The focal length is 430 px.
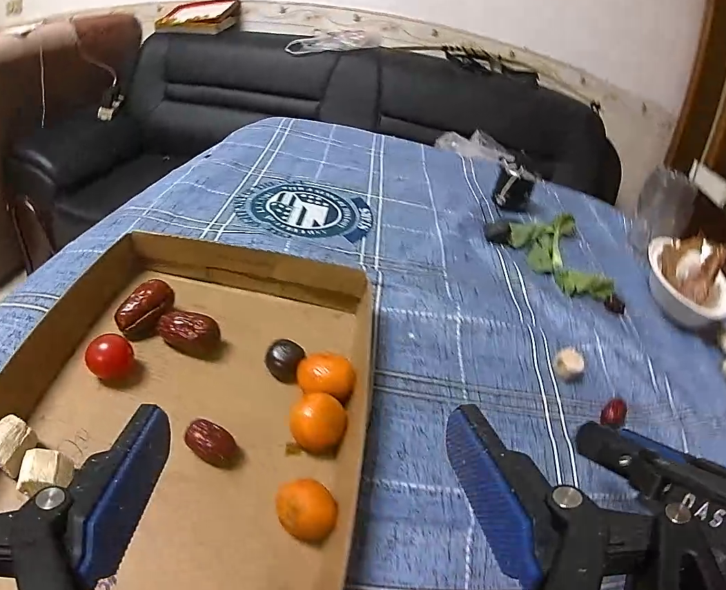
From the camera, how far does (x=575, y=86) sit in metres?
1.352

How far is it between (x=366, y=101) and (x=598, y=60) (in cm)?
95.3

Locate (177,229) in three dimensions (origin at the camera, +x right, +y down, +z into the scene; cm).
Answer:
(-18.1, -6.5, 38.5)

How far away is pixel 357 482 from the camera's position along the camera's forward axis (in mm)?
190

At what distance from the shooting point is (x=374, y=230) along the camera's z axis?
0.462m

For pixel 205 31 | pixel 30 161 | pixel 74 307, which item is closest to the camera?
pixel 74 307

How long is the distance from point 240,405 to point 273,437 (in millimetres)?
31

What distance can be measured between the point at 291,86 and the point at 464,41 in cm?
67.5

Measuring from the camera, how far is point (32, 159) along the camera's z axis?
100.9 cm

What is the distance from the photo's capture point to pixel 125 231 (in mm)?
357

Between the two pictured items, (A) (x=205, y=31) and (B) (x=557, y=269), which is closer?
(B) (x=557, y=269)

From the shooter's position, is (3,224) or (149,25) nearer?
(3,224)

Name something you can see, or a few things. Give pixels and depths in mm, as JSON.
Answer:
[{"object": "cherry tomato", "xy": [109, 356], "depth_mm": 225}, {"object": "shallow cardboard tray", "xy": [367, 340], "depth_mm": 273}, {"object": "dark round fruit", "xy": [283, 359], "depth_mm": 269}]

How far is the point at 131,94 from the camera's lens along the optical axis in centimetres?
135.1

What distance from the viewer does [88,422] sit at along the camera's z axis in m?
0.208

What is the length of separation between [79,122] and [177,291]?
1384 millimetres

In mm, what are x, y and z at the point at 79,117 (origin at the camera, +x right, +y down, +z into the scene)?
(-1034, -673, 1217)

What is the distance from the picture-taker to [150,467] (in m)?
0.092
